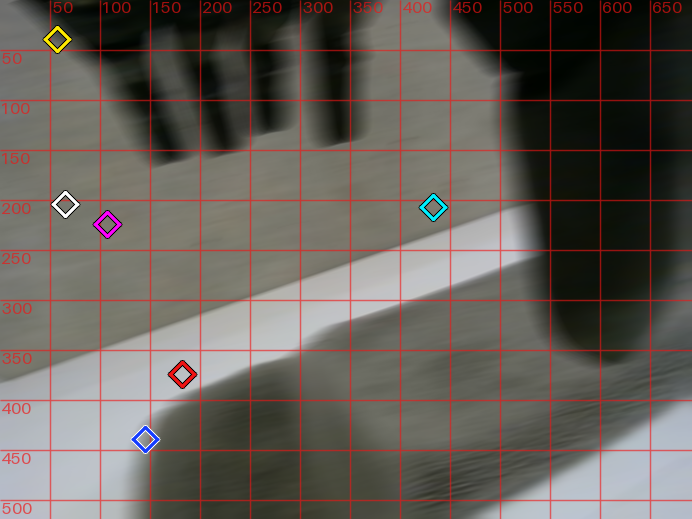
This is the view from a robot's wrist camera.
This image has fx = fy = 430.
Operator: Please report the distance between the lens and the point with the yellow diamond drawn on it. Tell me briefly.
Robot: Somewhere near 21 inches.
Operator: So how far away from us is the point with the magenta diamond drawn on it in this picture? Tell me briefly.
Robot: Around 22 inches.
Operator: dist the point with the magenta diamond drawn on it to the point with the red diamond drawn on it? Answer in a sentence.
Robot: It's about 11 inches.
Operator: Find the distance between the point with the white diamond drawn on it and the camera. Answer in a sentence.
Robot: It's about 22 inches away.
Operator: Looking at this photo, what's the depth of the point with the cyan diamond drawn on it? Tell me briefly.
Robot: Looks like 29 inches.
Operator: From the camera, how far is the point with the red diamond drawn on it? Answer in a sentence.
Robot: It's 16 inches away.
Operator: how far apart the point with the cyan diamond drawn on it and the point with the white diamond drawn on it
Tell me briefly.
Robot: Straight line: 22 inches.
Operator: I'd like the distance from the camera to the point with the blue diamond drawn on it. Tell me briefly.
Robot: 11 inches.
